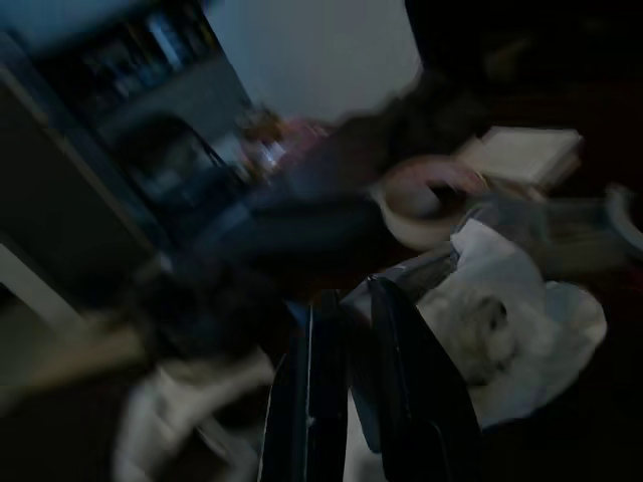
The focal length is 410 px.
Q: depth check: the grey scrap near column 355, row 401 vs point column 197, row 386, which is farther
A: Point column 197, row 386
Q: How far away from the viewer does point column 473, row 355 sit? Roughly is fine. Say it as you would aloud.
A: One hundred twenty-three millimetres
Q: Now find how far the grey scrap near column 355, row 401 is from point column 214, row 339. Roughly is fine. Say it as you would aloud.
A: Two hundred twenty-one millimetres
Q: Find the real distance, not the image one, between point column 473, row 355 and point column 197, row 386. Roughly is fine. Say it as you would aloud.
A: Two hundred fourteen millimetres
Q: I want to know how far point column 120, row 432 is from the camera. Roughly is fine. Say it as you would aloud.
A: Two hundred eighty-six millimetres
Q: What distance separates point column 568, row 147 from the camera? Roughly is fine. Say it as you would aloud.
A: Three hundred fourteen millimetres
